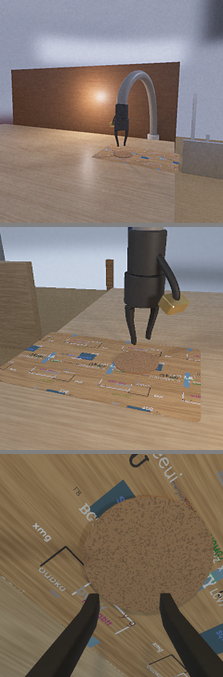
Operator: What's the z-distance of pixel (172, 548) from the camera?
Robot: 151 millimeters or so.
Operator: the coaster at (148, 553) further than 250 millimeters from cam
Yes or no?
Robot: no
Operator: How much further from the camera does pixel (147, 623) appear to be than pixel (93, 470)?
Robot: Just about 63 millimeters.
Operator: Checking: how far is pixel (55, 540) from my camera right now?
Robot: That's 162 millimeters.
Operator: Tell me the distance between pixel (147, 623) and pixel (50, 462).
Robot: Close to 157 millimeters.
